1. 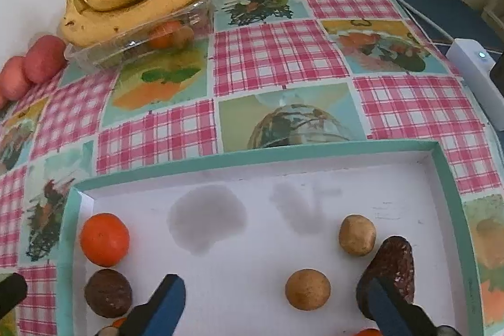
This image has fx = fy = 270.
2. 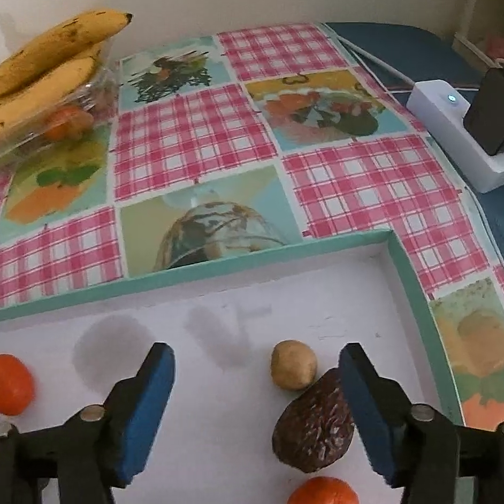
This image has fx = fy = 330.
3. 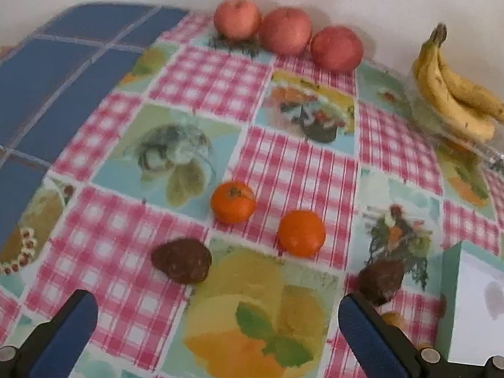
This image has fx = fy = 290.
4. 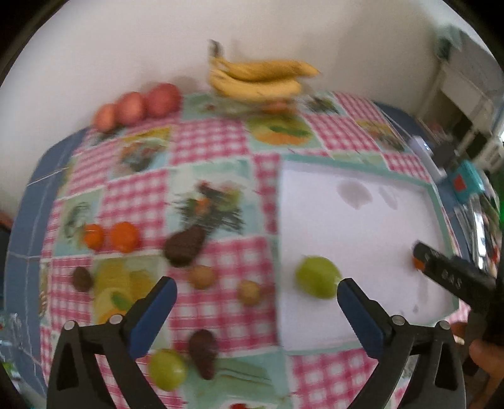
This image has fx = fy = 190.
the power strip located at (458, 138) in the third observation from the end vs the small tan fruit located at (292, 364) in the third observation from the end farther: The power strip.
